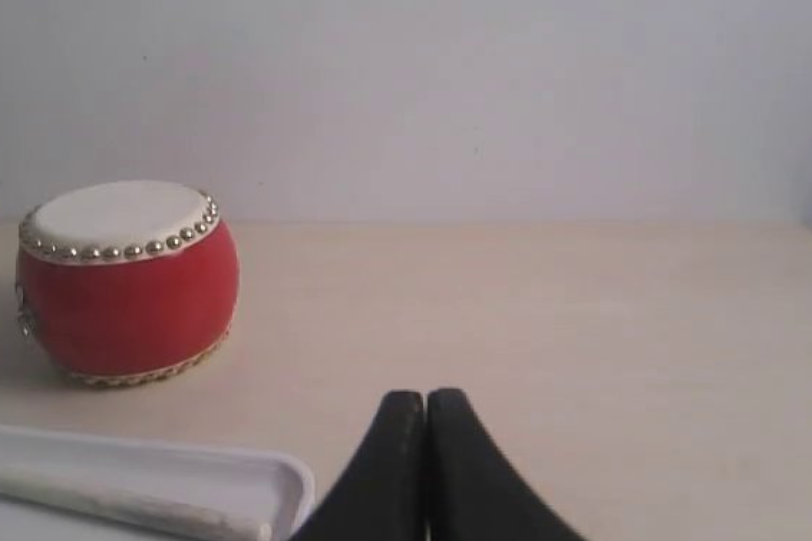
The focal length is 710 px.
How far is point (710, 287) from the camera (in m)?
0.60
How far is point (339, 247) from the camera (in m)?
0.65
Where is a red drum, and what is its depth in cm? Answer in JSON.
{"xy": [126, 284], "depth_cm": 42.0}
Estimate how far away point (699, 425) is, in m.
0.44
